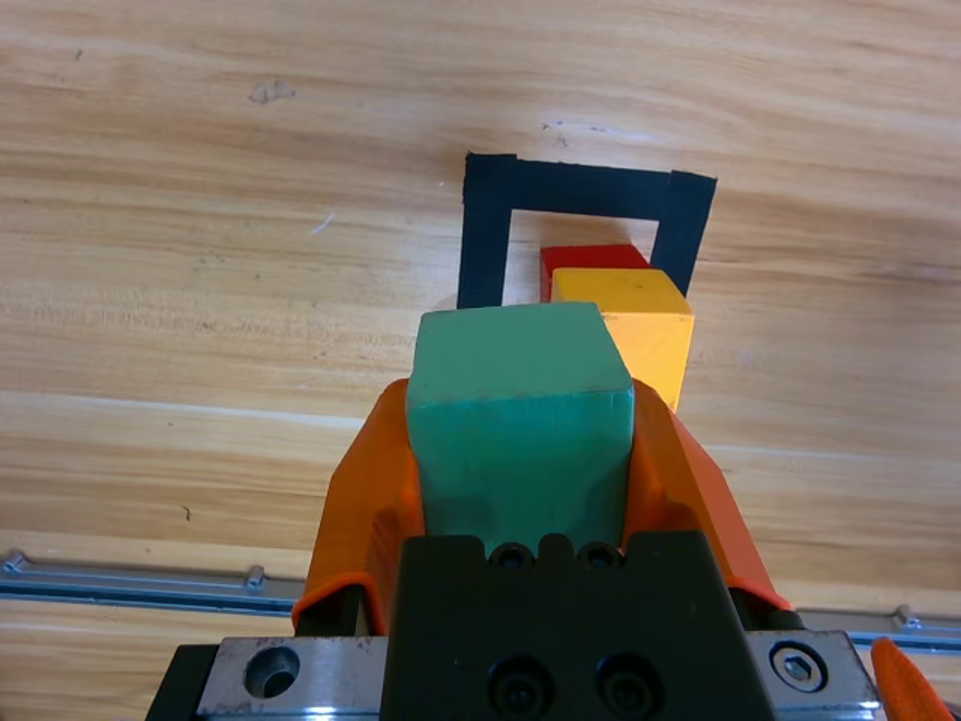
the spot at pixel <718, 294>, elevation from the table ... 0.00 m
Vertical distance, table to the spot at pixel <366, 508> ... 0.17 m
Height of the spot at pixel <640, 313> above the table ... 0.08 m
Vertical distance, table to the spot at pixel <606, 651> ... 0.21 m
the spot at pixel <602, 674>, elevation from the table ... 0.21 m
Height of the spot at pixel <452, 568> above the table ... 0.19 m
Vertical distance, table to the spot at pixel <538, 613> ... 0.20 m
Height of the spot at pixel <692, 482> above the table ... 0.17 m
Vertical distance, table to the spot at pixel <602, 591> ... 0.20 m
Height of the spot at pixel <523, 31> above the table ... 0.00 m
